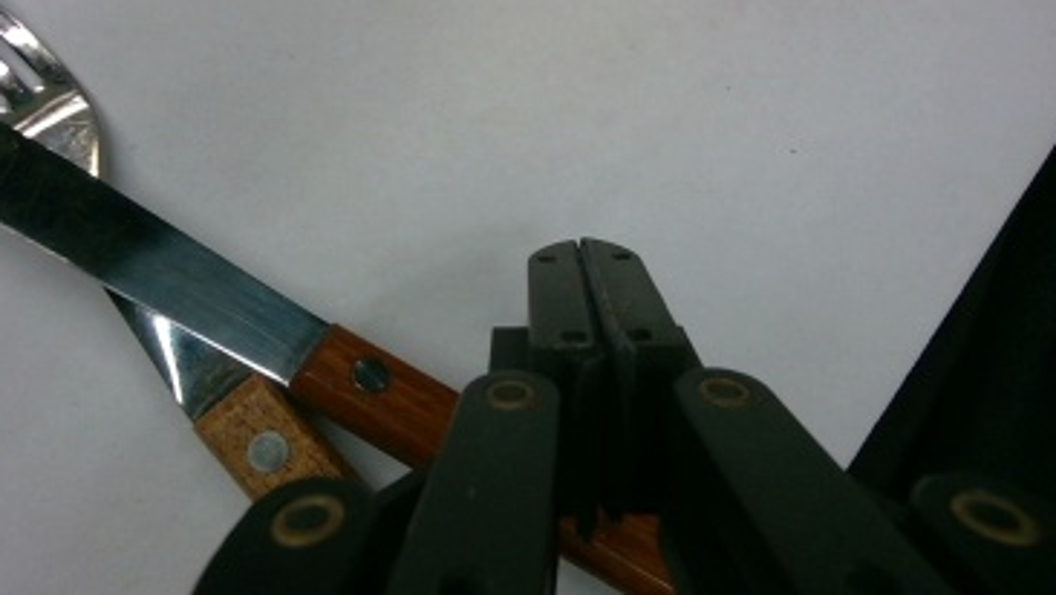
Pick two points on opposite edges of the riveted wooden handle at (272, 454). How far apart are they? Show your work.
Actual span: about 1.2 cm
Edges: (240, 486), (304, 423)
Span in pixels = sqrt((304 - 240)^2 + (486 - 423)^2) = 90 px
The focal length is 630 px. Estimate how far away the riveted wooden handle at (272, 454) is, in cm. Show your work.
Depth = focal length * actual span / span in pixels = 630 * 1.2 / 90 = 8.4 cm
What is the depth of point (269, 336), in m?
0.099
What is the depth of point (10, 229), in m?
0.096
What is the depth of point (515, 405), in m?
0.065
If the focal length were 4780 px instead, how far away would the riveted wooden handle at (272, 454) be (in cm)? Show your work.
Depth = focal length * actual span / span in pixels = 4780 * 1.2 / 90 = 63.7 cm
